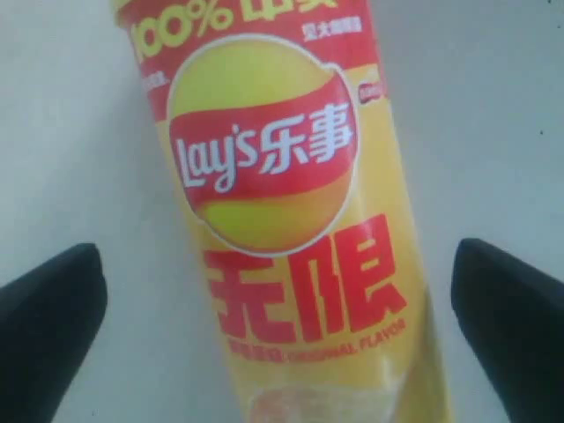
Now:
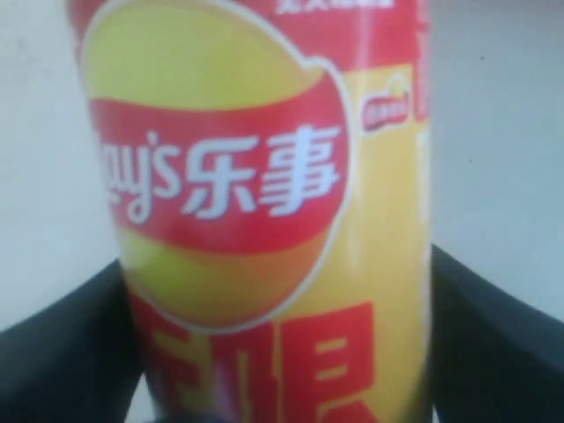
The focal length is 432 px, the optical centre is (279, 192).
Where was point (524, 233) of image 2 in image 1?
out of view
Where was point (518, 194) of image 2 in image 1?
out of view
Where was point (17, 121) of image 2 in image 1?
out of view
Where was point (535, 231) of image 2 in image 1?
out of view
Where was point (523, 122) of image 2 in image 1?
out of view
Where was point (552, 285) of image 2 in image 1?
out of view
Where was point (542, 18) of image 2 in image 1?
out of view
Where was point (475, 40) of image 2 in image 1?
out of view
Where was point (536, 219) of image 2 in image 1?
out of view
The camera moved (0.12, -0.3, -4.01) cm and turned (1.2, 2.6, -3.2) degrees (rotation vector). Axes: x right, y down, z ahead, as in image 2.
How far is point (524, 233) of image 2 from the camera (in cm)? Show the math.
Same point in image 1: out of view, so can't triangulate
Estimated depth: about 21.8 cm
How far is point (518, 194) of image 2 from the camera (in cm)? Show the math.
Same point in image 1: out of view, so can't triangulate
Estimated depth: about 21.5 cm
